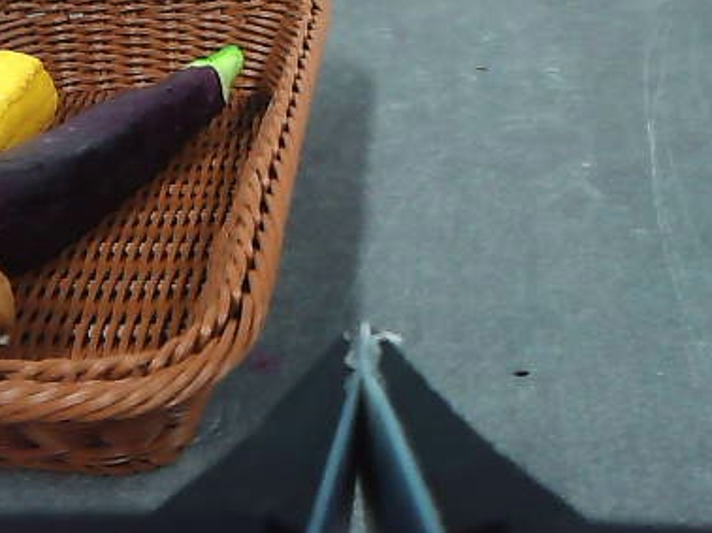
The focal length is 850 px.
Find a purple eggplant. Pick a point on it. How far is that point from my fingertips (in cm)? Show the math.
Where the fingertips would meet: pixel (370, 355), depth ≈ 13.4 cm
Purple eggplant: pixel (19, 204), depth ≈ 29.4 cm
Forward = object depth - fingertip depth = 29.4 - 13.4 = 16.0 cm
Right of the fingertips ≈ -12.1 cm
Down from the fingertips ≈ -2.1 cm
Distance = √(forward² + right² + down²) = √(16.0² + (-12.1)² + (-2.1)²) = 20.2 cm
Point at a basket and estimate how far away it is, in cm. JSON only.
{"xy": [149, 307], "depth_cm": 30.6}
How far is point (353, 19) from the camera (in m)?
0.553
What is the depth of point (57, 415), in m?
0.205
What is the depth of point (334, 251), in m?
0.350
